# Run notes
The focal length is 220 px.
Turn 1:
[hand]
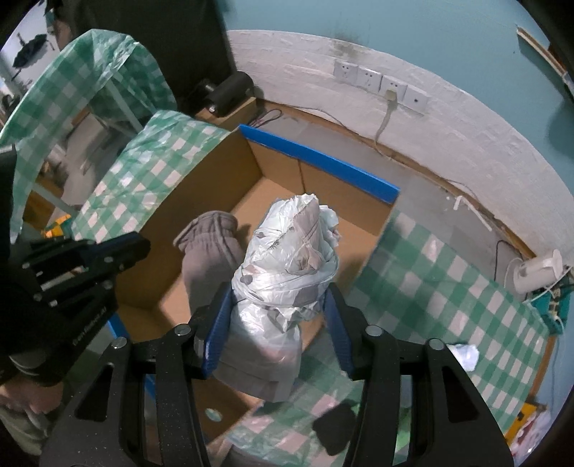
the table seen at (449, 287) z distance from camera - 10 in
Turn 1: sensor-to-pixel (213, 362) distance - 3 in
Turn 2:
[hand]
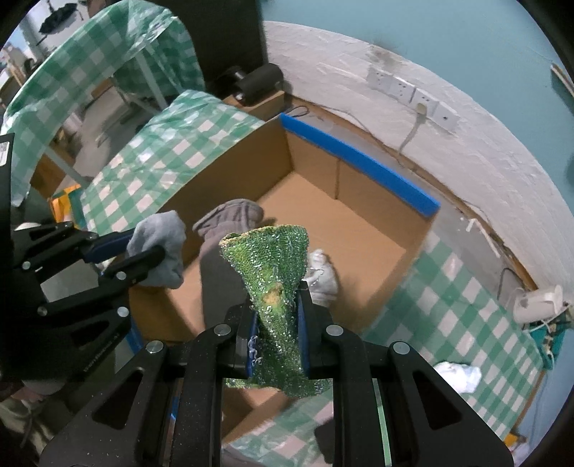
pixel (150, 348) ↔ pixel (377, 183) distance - 9 in
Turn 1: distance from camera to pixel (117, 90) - 15 in
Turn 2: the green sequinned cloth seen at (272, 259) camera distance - 4 in
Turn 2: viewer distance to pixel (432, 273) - 10 in
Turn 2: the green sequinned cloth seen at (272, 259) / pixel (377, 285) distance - 8 in
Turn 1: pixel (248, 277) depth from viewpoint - 4 in
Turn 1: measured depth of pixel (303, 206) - 4 in
